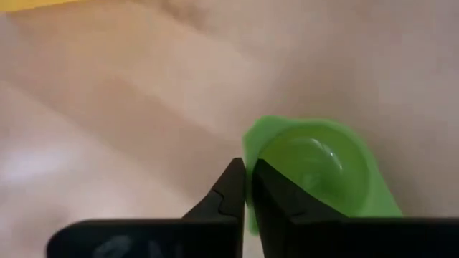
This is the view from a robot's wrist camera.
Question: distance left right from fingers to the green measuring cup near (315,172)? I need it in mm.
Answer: 29 right

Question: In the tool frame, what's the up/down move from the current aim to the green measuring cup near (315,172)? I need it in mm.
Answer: 2 down

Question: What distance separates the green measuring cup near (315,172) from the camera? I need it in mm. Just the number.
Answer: 109

